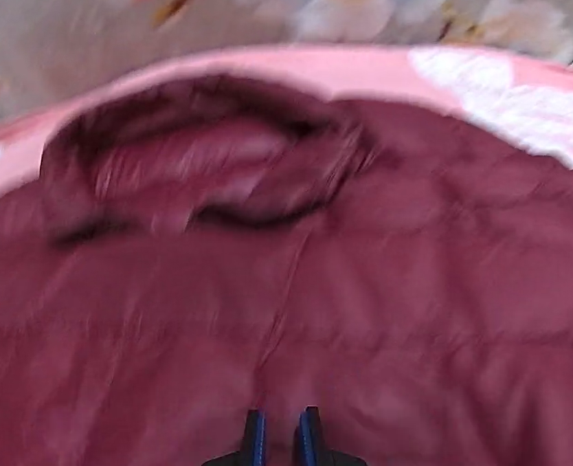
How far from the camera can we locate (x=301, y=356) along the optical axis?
15.2 centimetres

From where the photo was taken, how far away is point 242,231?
218mm

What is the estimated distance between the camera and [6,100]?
0.456m

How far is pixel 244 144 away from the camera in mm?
281

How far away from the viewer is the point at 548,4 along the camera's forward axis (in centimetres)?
37.2

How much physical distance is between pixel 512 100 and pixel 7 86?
1.860 ft

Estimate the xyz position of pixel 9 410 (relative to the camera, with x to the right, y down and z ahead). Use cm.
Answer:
(-12.3, 7.2, 14.7)

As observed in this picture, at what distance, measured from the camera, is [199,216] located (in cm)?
24.0

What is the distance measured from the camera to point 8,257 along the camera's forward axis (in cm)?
25.5

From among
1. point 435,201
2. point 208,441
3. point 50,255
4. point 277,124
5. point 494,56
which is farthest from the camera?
point 494,56

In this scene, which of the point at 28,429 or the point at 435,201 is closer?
the point at 28,429

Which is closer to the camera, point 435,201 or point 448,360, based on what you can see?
point 448,360

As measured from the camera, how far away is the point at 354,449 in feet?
0.400

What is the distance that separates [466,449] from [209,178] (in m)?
0.213

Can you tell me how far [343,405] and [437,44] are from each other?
44.5cm

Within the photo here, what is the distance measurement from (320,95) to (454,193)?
0.103 metres

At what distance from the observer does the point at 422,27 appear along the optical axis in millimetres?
429

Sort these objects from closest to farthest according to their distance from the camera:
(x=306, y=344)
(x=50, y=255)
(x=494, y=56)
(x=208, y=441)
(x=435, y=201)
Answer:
1. (x=208, y=441)
2. (x=306, y=344)
3. (x=435, y=201)
4. (x=50, y=255)
5. (x=494, y=56)

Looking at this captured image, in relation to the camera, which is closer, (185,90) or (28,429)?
(28,429)

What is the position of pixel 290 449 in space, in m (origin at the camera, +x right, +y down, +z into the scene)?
(0.001, 0.067, 0.121)

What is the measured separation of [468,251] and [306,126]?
0.128 metres

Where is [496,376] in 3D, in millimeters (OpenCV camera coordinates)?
(76, 48, 133)

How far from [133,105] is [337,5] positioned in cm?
24.9
